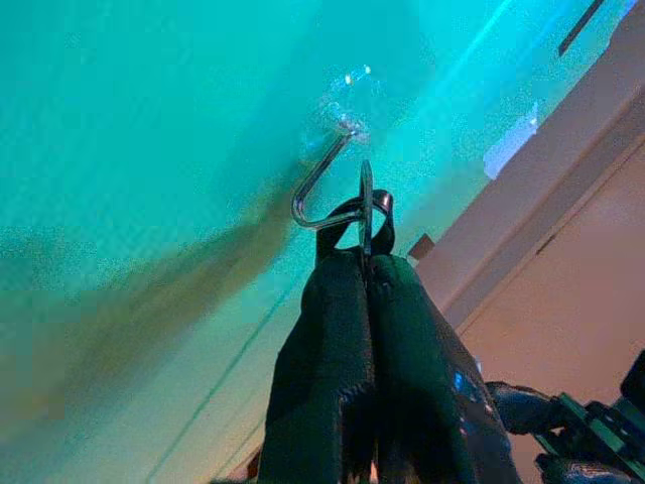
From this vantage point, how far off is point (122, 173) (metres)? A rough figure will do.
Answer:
Relative to the camera, point (122, 173) sits at a depth of 0.06 m.
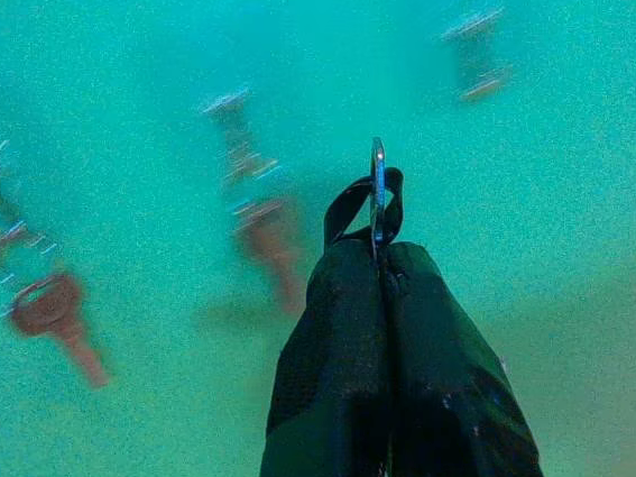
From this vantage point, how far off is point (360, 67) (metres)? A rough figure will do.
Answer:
Relative to the camera, point (360, 67) sits at a depth of 0.17 m.
